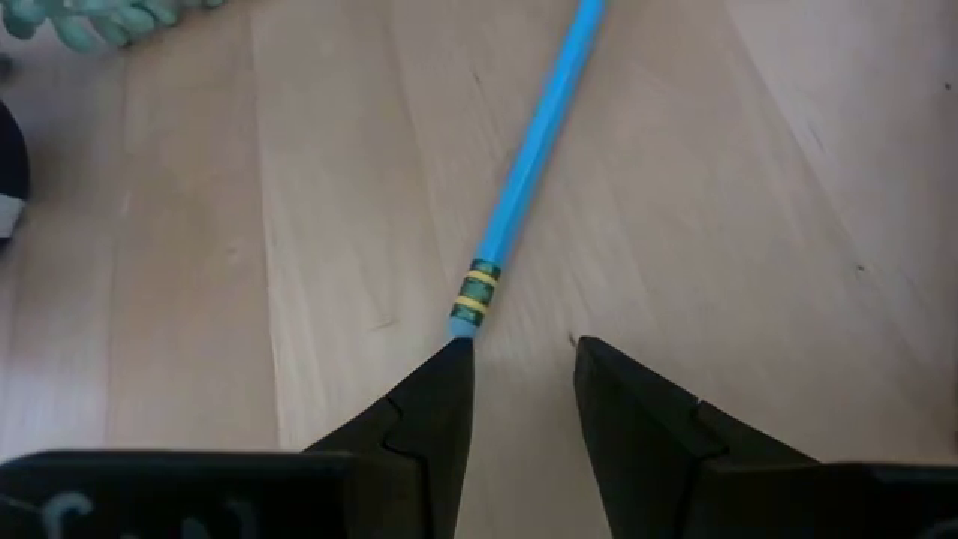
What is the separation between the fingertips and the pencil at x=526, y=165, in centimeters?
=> 5.0 cm
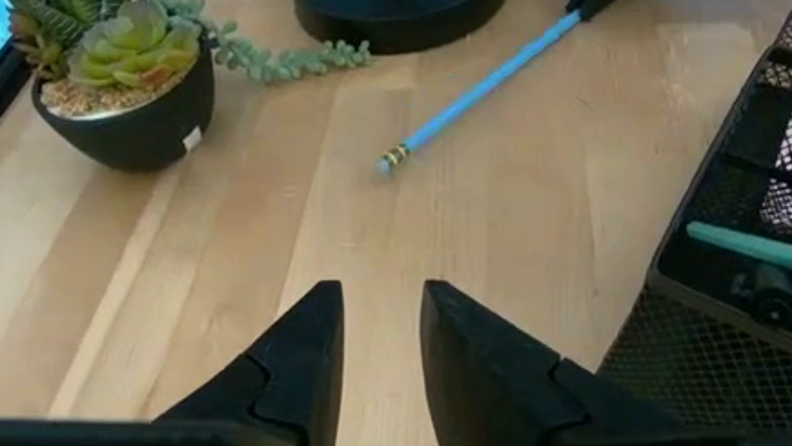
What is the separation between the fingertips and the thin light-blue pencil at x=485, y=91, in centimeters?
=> 26.6 cm
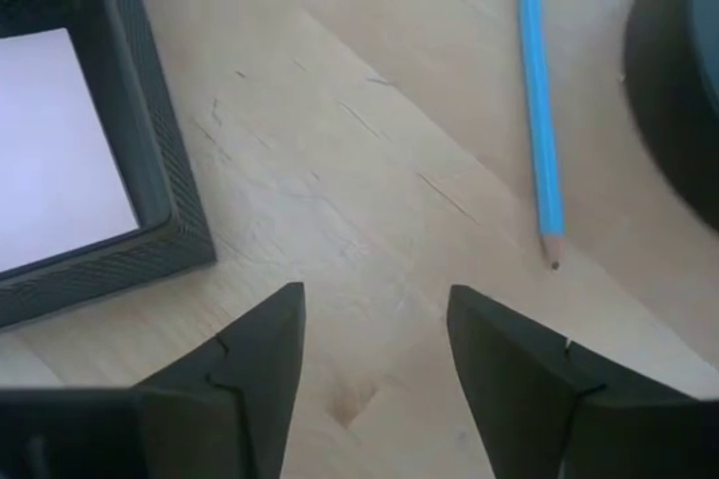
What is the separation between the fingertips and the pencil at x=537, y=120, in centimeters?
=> 10.0 cm
